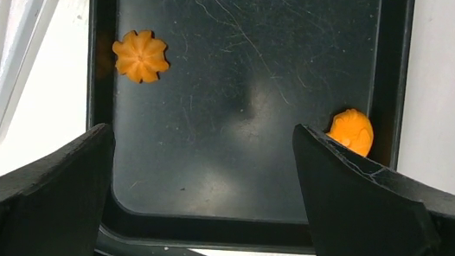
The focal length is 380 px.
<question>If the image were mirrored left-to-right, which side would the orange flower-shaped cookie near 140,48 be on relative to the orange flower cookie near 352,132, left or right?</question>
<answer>right</answer>
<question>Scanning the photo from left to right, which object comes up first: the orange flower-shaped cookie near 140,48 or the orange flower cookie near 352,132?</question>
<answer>the orange flower-shaped cookie</answer>
